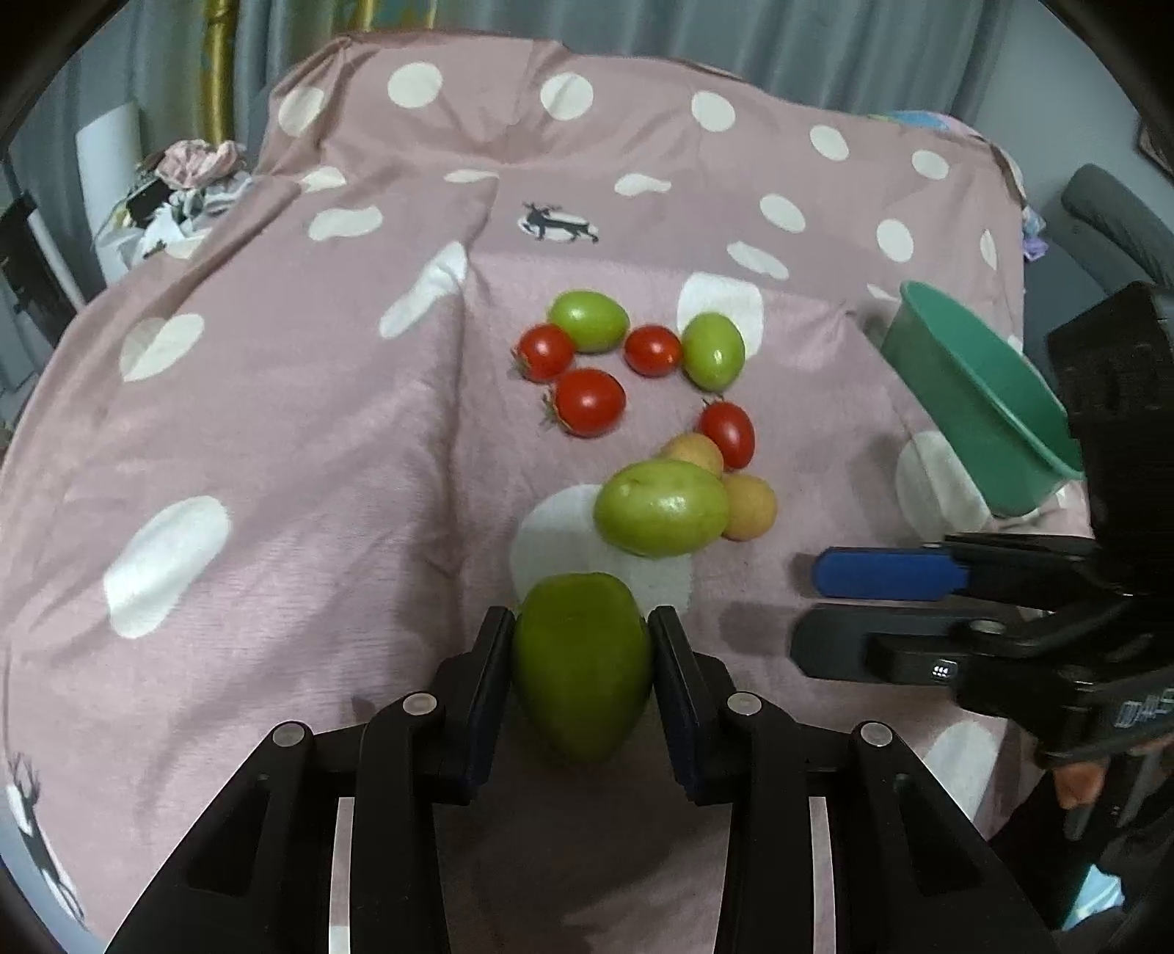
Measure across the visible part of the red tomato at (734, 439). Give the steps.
Real size ≈ 3.1 cm
Edge pixels: (708, 405), (751, 460)
Apparent size = √((751 - 708)² + (460 - 405)²) = 70 px
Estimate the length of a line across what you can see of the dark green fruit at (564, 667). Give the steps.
Real size ≈ 3.2 cm
Edge pixels: (513, 669), (651, 665)
Apparent size = √((651 - 513)² + (669 - 665)²) = 138 px
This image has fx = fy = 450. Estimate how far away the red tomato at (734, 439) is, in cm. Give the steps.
Distance = focal length × real size / apparent size = 450 × 3.1 / 70 = 19.9 cm
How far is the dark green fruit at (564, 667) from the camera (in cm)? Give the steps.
Distance = focal length × real size / apparent size = 450 × 3.2 / 138 = 10.4 cm
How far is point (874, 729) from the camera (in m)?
0.06
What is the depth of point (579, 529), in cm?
16.7
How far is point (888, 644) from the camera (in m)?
0.08
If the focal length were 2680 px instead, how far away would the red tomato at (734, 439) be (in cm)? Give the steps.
Distance = focal length × real size / apparent size = 2680 × 3.1 / 70 = 118.7 cm
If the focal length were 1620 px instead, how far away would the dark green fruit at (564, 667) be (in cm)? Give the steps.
Distance = focal length × real size / apparent size = 1620 × 3.2 / 138 = 37.6 cm
